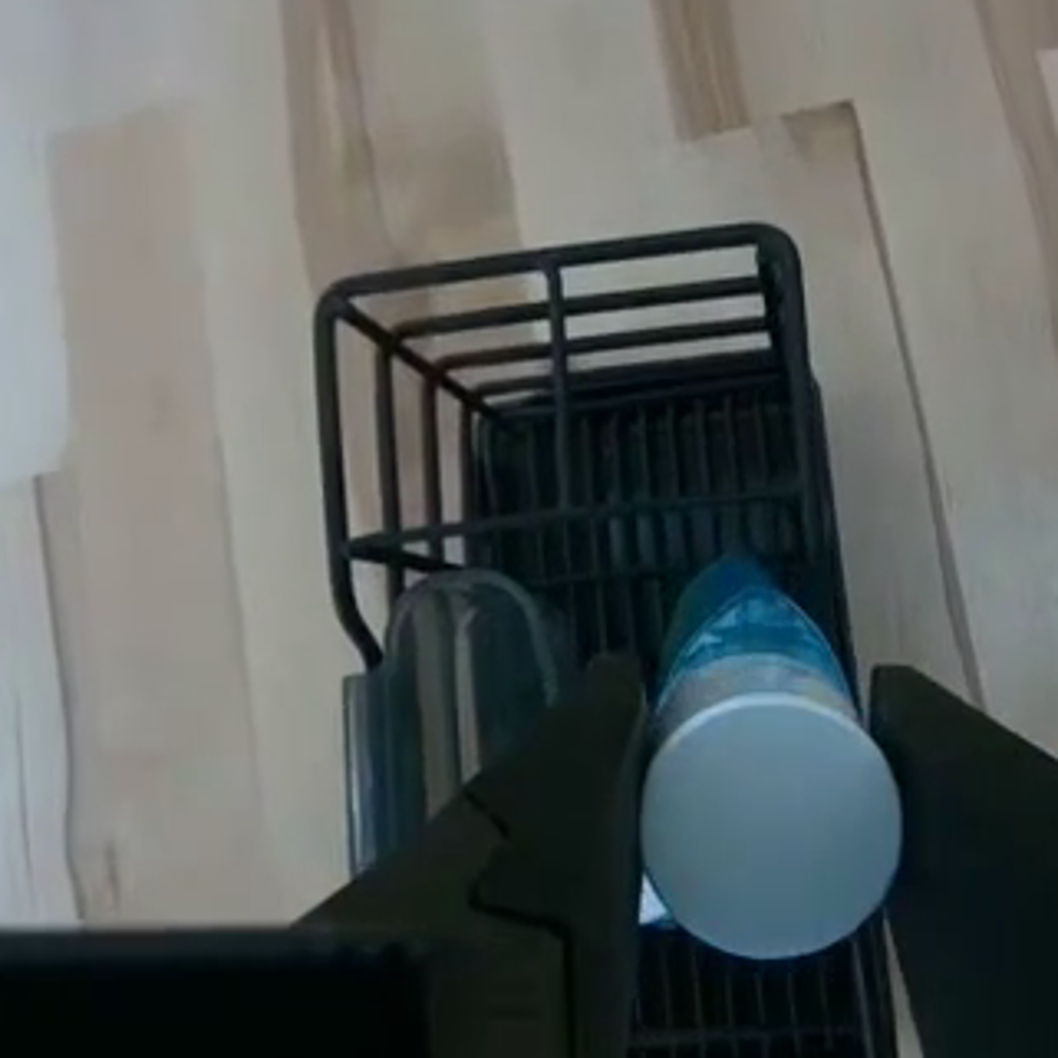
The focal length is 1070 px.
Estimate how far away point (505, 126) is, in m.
0.280
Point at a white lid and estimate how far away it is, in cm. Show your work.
Pixel: (766, 802)
Opposite edges: (769, 693), (769, 957)
Size in pixels = 957 - 693 = 264 px
Physical size ~ 2.3 cm
Distance from the camera = focal length * physical size / size in pixels = 1070 * 2.3 / 264 = 9.3 cm
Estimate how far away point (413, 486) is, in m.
0.274
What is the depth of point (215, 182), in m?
0.292
